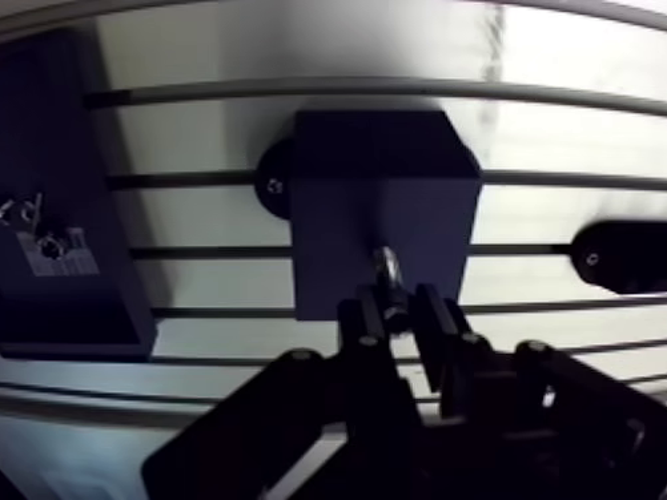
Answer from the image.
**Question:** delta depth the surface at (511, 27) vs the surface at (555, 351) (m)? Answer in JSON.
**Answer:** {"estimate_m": 0.086}

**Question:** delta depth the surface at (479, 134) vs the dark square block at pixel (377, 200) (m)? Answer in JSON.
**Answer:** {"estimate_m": 0.058}

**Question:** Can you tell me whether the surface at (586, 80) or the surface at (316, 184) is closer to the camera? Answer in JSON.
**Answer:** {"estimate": "surface at (316, 184)"}

